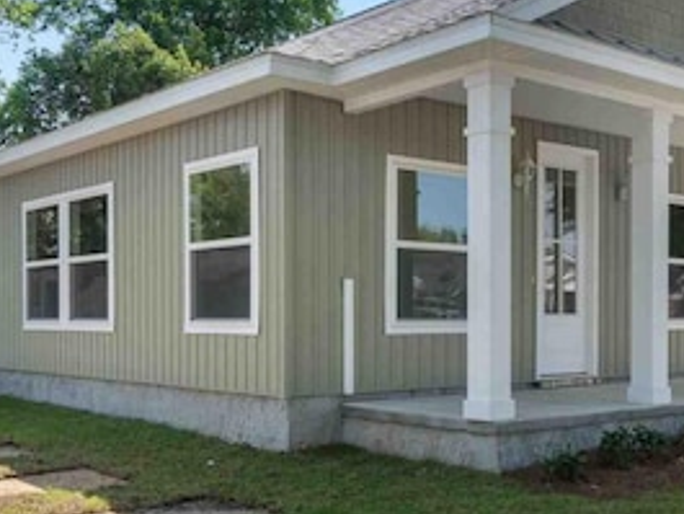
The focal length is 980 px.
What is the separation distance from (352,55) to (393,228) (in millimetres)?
1515

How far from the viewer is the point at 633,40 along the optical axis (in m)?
8.22

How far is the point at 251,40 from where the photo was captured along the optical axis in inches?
1298

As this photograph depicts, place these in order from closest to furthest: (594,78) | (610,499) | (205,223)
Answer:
(610,499) < (594,78) < (205,223)

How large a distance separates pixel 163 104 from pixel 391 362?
10.0 ft

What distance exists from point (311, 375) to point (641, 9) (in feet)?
13.7

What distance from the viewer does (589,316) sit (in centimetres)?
979

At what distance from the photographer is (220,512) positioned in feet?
20.3

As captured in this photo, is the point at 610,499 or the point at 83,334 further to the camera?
the point at 83,334

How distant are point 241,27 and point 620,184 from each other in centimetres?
2459

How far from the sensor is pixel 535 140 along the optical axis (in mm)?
9417

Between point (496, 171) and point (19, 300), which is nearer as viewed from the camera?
point (496, 171)

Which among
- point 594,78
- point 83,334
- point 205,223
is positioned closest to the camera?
point 594,78

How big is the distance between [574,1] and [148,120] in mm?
4094

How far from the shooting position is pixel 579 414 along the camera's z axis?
7.18 metres

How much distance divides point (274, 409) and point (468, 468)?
6.02 feet

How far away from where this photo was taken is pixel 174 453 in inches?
320

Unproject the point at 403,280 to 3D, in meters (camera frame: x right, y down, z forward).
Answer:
(0.55, 0.21, 8.60)

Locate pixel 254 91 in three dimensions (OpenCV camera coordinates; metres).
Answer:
(-0.69, -1.31, 8.09)

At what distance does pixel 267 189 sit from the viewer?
8091 mm

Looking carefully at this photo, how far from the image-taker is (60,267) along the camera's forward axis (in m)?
11.7

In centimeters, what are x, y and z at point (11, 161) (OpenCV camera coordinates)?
(-393, -112, 1229)
